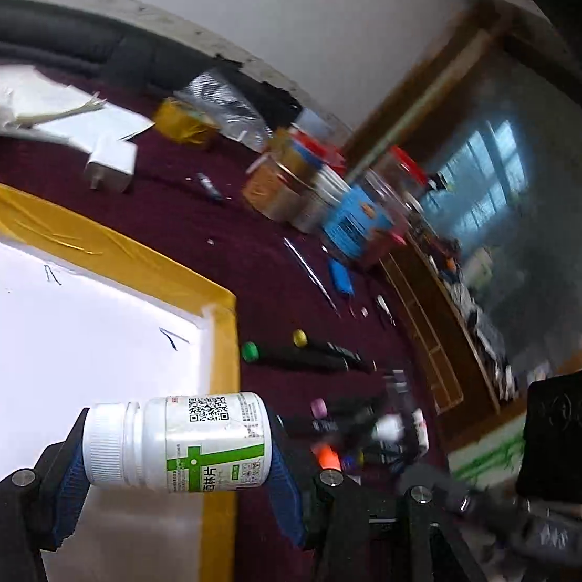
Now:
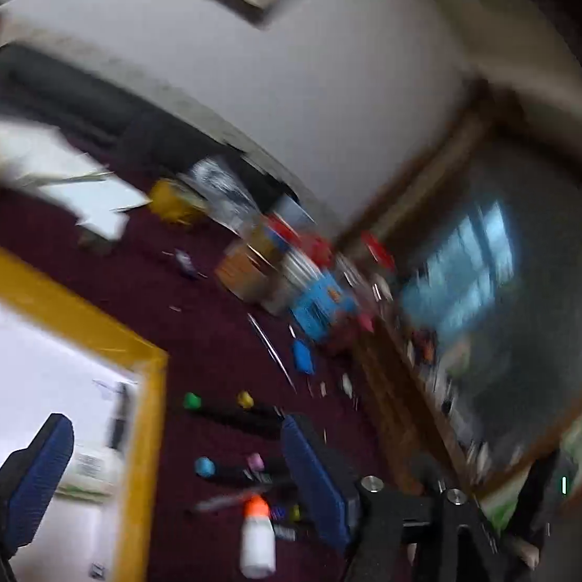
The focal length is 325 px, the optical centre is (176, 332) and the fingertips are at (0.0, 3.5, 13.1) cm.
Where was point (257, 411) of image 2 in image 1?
[313, 347]
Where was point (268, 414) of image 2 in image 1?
[326, 350]
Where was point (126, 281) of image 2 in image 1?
[153, 216]
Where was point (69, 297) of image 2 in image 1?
[117, 237]
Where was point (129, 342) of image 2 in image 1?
[192, 283]
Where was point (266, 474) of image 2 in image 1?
[331, 421]
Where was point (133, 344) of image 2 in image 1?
[197, 285]
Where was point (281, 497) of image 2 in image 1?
[348, 445]
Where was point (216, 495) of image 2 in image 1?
[292, 450]
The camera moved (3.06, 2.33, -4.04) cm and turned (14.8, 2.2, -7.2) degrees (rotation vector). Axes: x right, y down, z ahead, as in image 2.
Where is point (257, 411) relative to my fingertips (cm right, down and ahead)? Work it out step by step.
In image 1: (313, 347)
Lens distortion: too large to triangulate
Estimated depth ~ 33.0 cm
Right of the camera ~ 8.5 cm
Down from the camera ~ 8.4 cm
Offset = (right, down, depth) - fingertips = (8.5, 8.4, 33.0) - (0.0, 3.5, 13.1) = (8.5, 4.9, 19.9) cm
Would closing now pinch that exact spot? no
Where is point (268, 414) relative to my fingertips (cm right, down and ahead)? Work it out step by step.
In image 1: (326, 350)
Lens distortion: too large to triangulate
Estimated depth ~ 33.7 cm
Right of the camera ~ 10.1 cm
Down from the camera ~ 9.0 cm
Offset = (right, down, depth) - fingertips = (10.1, 9.0, 33.7) - (0.0, 3.5, 13.1) = (10.1, 5.5, 20.6) cm
Would closing now pinch that exact spot? no
